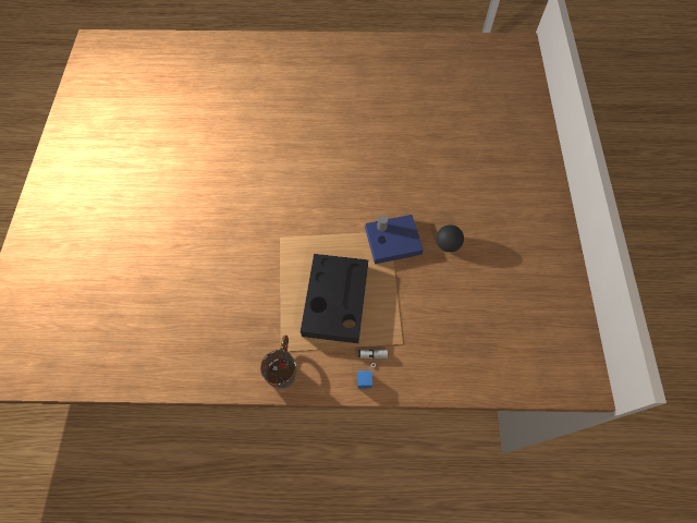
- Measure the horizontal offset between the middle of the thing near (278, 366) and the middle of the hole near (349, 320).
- Approximately 18.4 centimetres
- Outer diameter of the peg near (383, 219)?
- Approximately 2.4 centimetres
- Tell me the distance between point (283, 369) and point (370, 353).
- Approximately 19.5 centimetres
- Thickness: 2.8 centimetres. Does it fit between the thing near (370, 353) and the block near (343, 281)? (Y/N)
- N
